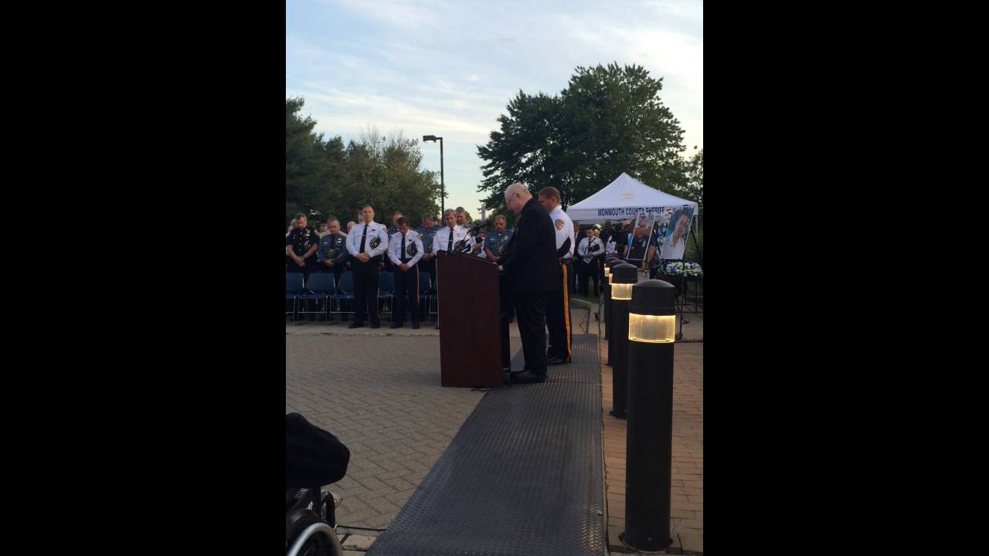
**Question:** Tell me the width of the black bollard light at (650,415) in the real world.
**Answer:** About 20.0 centimetres

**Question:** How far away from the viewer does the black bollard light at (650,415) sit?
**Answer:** About 428.9 centimetres

